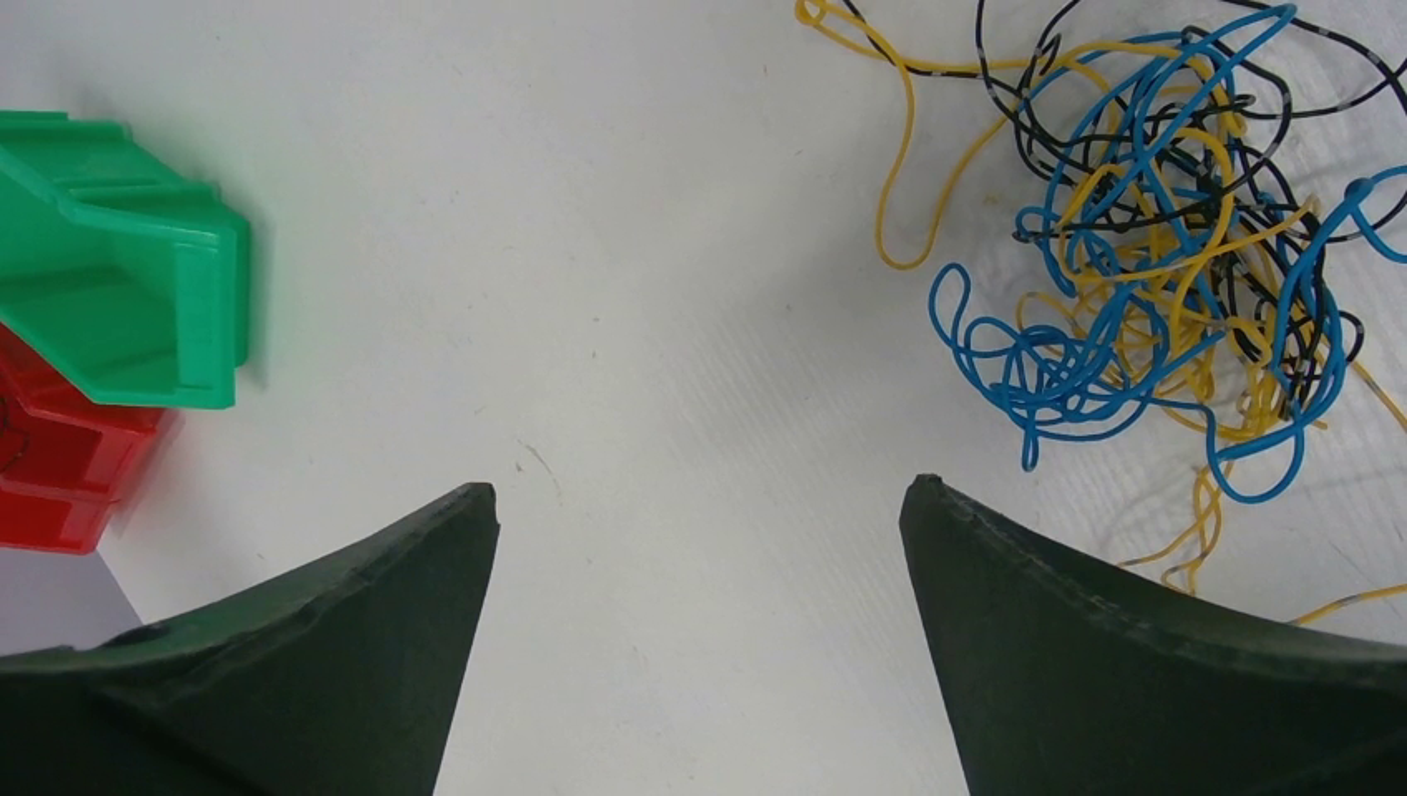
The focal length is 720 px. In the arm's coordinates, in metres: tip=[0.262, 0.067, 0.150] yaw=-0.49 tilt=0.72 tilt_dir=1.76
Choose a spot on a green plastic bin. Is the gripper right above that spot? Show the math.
Green plastic bin: pixel (110, 224)
Going straight down, the gripper lands at: (882, 344)
Gap right in the image ≈ -0.380 m
Gap up in the image ≈ 0.034 m
Image right, in the arm's axes = (cos(yaw), sin(yaw)) = (cos(-0.49), sin(-0.49)) = (0.882, -0.471)
Image up, in the arm's axes = (-sin(yaw), cos(yaw)) = (0.471, 0.882)
Move = gap right · image right + gap up · image up = -0.380 · (0.882, -0.471) + 0.034 · (0.471, 0.882) = (-0.319, 0.209) m
Target = tip + move = (0.262, 0.067) + (-0.319, 0.209) = (-0.057, 0.276) m
Distance to move = √((-0.319)² + 0.209²) = 0.381 m
Lined up (within 0.02 m)? 0.381 ≥ 0.02, so no
